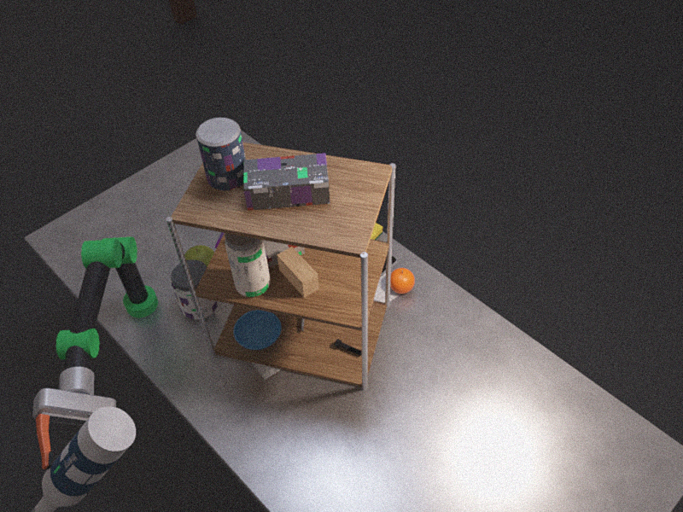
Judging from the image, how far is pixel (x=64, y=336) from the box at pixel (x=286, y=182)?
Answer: About 0.53 m apart.
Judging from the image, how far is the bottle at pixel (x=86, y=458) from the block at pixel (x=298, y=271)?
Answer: About 0.48 m apart.
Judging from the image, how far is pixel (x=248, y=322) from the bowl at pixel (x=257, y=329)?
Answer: About 0.03 m apart.
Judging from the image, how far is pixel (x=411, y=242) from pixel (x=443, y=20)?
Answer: About 1.56 m apart.
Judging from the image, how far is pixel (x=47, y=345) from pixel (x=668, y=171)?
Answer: About 2.46 m apart.
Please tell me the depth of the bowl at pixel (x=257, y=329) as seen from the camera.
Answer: The bowl at pixel (x=257, y=329) sits about 1.50 m away.
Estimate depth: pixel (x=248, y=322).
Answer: About 1.50 m.
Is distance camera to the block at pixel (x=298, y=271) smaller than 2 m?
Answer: Yep
